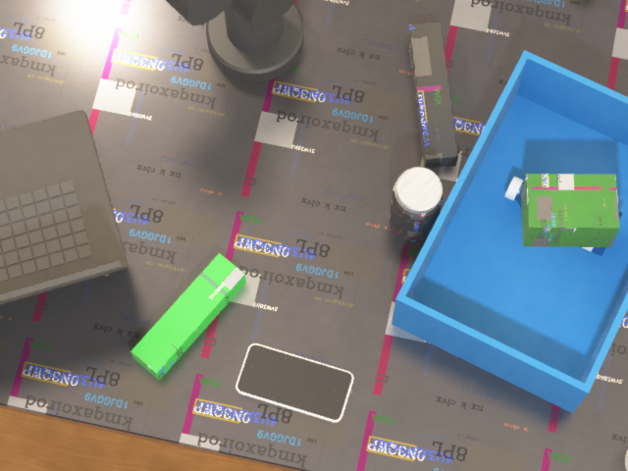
Can you measure point column 119, row 161 to the box at column 433, row 95?

0.44 m

Taking depth into account, what's the distance between the phone at column 294, row 383 and point column 623, row 311?

0.43 m

Can you estimate how far point column 78, row 29 is from point column 293, row 14?

0.30 m

